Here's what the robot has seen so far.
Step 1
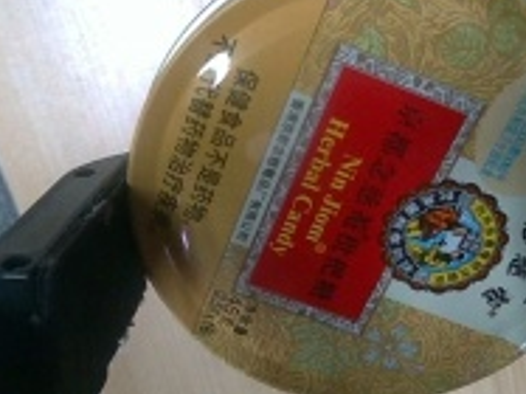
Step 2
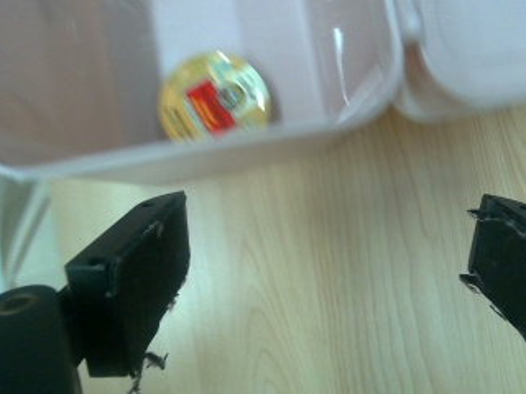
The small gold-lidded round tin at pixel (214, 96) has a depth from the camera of 24.5 cm.
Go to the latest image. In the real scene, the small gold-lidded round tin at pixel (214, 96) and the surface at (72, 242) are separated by 13.9 cm, point to point.
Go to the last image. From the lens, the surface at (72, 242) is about 25.6 cm away.
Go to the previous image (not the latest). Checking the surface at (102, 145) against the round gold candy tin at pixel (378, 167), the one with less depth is the round gold candy tin at pixel (378, 167).
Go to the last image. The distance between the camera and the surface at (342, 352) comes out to 24.9 cm.
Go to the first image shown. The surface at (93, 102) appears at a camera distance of 21.9 cm.
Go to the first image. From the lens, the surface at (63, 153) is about 22.9 cm away.
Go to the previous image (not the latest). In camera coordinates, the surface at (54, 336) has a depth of 7.0 cm.
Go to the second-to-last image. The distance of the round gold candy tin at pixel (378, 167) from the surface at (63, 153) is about 17.4 cm.
